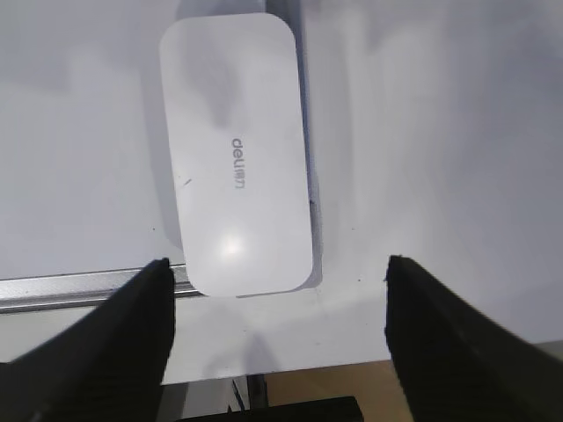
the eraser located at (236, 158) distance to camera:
0.200 m.
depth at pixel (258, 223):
0.204 m.
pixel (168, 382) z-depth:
0.259 m.
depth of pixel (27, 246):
0.236 m.
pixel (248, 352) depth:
0.260 m.
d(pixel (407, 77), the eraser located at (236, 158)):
0.111 m.
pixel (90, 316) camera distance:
0.088 m.
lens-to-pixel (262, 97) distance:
0.201 m.
